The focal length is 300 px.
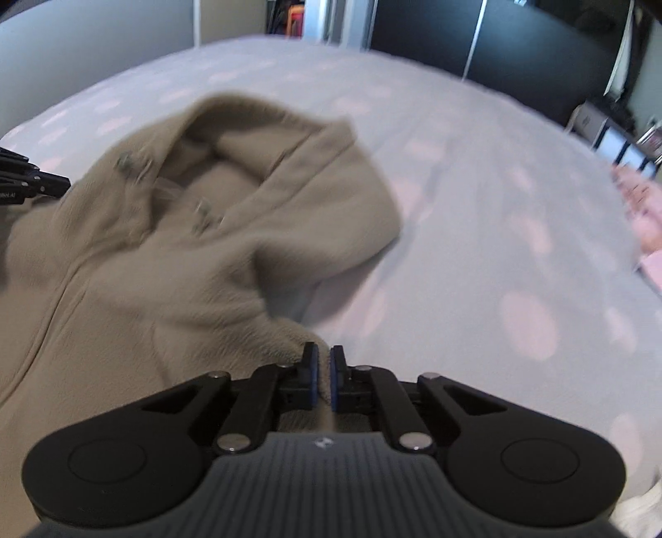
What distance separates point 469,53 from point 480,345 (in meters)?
2.018

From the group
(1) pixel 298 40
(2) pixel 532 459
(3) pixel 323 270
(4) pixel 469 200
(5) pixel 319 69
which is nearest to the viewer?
(2) pixel 532 459

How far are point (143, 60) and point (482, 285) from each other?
201.9 cm

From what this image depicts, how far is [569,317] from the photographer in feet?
0.835

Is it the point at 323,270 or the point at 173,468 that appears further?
the point at 323,270

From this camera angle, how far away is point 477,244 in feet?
0.990

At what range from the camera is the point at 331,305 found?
0.235 m

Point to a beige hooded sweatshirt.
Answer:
(173, 257)

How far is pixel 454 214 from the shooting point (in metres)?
0.330

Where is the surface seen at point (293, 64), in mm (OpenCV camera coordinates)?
(-86, -576, 692)

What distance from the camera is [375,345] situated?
0.218 metres

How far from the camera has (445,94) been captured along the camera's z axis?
67.8 cm

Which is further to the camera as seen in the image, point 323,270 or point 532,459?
point 323,270

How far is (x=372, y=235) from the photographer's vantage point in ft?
0.791

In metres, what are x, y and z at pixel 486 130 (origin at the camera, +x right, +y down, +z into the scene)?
(0.344, -0.315, 0.547)

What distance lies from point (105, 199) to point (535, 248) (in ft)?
1.481

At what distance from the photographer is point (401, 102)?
1.839ft

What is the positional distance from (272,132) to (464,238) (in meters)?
0.245
